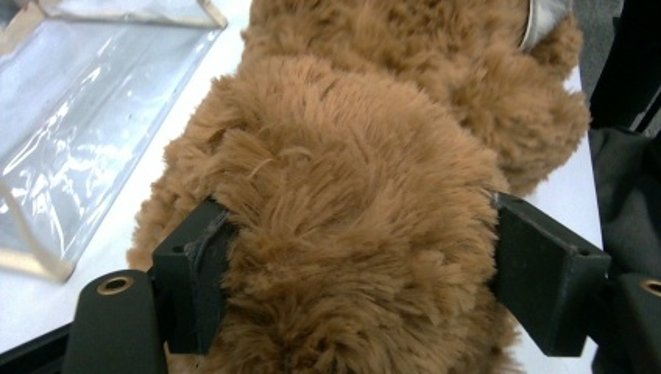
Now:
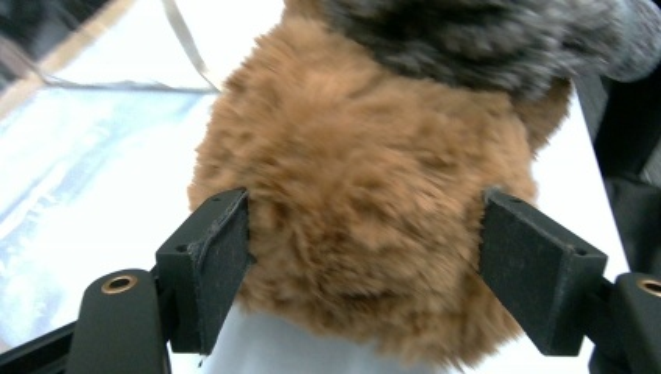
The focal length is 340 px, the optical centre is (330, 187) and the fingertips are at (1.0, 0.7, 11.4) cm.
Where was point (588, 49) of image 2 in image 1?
out of view
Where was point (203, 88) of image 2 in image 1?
[206, 23]
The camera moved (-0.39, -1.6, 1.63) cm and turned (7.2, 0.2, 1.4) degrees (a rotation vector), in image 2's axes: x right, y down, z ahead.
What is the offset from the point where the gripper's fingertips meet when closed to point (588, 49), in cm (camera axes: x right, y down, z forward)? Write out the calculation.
Match in image 1: out of view, so can't triangulate
Estimated depth ≈ 12.7 cm
Right of the camera ≈ 9.8 cm
Down from the camera ≈ -5.2 cm
Offset = (right, down, depth) - fingertips = (9.8, -5.2, 12.7) - (1.0, 0.7, 11.4) = (8.8, -5.9, 1.3) cm
Would closing now pinch that exact spot? no
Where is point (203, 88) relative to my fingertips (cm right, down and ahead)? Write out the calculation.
Match in image 1: (206, 23)
Lens distortion: small
With the camera's turn undone = (206, 23) rotated by (-7.2, -0.2, -1.4) degrees = (208, 76)
Shift in y = 76 - 88 = -12 px
Pixels from centre = 76 - 187 = -111 px
Depth = (focal length × move down - pixels from centre × move ahead) / shift = (340 × (-1.6) - (-111) × 1.63) / (-12) = (-544 - (-180.93)) / (-12) = -363.07 / (-12) = 30.3 cm
Right of the camera ≈ -11.4 cm
Down from the camera ≈ -8.9 cm
Offset = (right, down, depth) - fingertips = (-11.4, -8.9, 30.3) - (1.0, 0.7, 11.4) = (-12.4, -9.6, 18.9) cm
Would closing now pinch that exact spot? no
